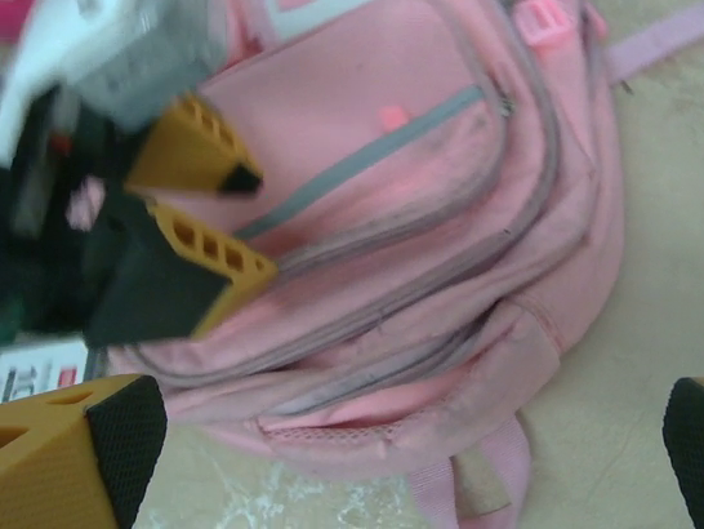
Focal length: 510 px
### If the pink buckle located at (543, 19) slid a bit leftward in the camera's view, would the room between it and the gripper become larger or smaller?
smaller

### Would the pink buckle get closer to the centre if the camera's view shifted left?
no

